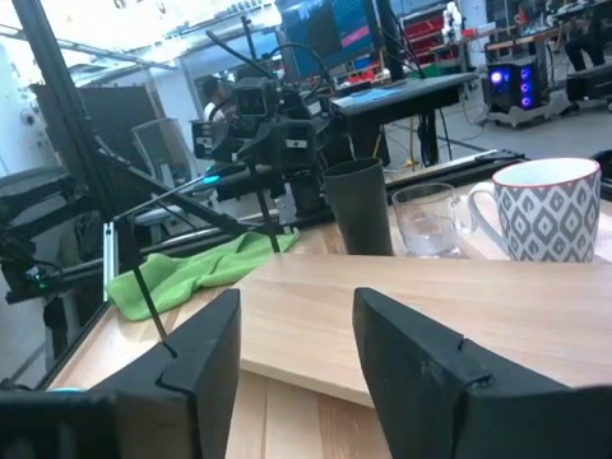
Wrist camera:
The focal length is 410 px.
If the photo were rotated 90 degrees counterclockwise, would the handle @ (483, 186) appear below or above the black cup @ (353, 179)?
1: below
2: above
2
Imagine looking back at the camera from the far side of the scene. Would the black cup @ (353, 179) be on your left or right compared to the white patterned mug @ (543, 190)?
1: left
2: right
2
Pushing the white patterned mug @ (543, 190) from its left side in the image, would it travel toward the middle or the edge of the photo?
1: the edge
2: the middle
1
